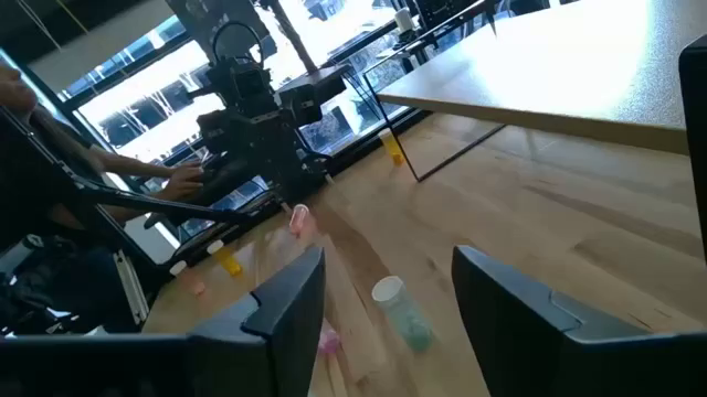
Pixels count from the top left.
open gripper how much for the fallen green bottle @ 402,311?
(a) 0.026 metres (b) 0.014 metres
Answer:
(a)
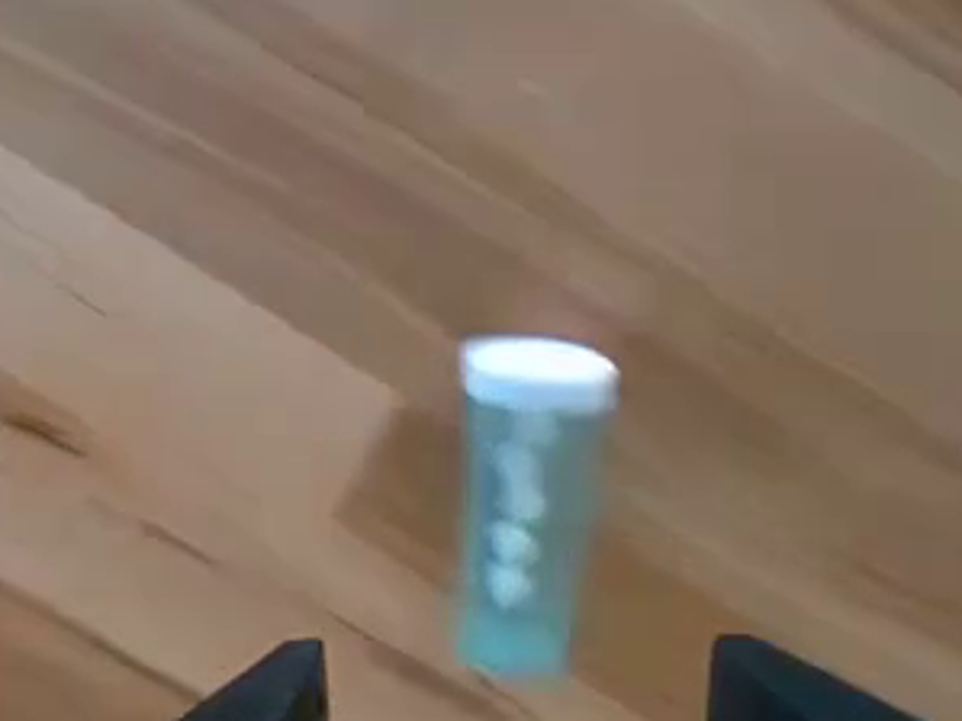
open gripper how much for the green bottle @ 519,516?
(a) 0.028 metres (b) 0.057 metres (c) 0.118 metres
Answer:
(a)
